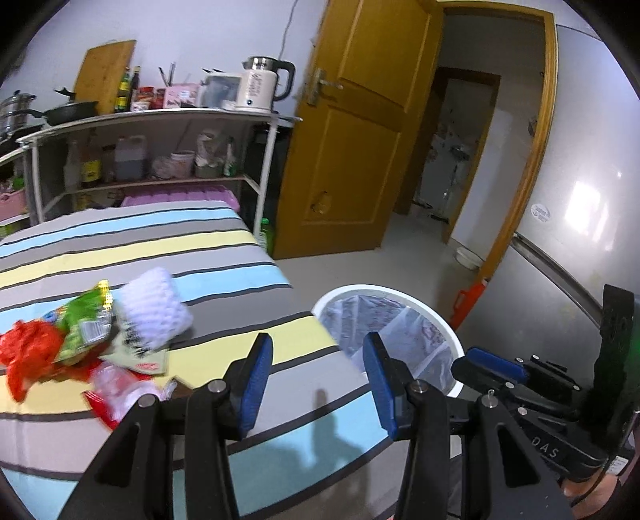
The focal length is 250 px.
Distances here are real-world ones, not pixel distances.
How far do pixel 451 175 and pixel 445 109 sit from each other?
108.8 centimetres

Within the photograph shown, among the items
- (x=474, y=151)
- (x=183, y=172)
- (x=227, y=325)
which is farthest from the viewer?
(x=474, y=151)

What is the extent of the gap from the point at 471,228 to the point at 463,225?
0.327 ft

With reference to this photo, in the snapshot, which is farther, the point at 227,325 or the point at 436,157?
the point at 436,157

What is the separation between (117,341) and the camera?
0.489 feet

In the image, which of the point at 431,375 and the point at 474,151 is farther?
the point at 474,151

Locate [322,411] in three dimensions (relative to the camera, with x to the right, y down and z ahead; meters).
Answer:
(0.005, 0.108, 0.172)

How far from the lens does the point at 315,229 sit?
1.316m

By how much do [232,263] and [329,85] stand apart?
98.9 cm

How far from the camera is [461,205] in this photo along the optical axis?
2095 millimetres

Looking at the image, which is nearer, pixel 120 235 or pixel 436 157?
pixel 120 235

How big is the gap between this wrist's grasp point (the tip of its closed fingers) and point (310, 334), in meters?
0.115

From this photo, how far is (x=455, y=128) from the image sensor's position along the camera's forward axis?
100.04 inches

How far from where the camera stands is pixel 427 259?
1.850 metres

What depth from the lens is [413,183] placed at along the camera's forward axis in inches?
105.07

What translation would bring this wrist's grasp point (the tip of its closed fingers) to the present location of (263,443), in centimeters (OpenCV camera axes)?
(-3.7, 8.3, 0.9)

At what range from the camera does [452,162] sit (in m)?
2.908

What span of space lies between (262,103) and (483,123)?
2.882 meters

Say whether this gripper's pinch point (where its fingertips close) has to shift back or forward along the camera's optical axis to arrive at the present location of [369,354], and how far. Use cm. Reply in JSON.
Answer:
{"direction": "back", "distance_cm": 2.4}

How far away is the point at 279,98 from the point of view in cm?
75.3

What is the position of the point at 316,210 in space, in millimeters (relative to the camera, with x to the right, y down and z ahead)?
(1, -333, 1251)

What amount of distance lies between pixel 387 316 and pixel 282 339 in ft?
0.853

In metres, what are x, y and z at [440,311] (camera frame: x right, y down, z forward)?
(0.711, 0.211, 1.277)

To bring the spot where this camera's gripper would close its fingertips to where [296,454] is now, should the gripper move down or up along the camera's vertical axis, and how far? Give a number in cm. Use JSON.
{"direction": "down", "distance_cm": 9.0}

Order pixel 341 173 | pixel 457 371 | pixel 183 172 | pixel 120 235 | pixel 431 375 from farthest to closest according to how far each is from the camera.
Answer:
pixel 341 173 → pixel 183 172 → pixel 431 375 → pixel 120 235 → pixel 457 371

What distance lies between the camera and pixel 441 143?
8.532ft

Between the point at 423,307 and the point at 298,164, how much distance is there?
89.6 cm
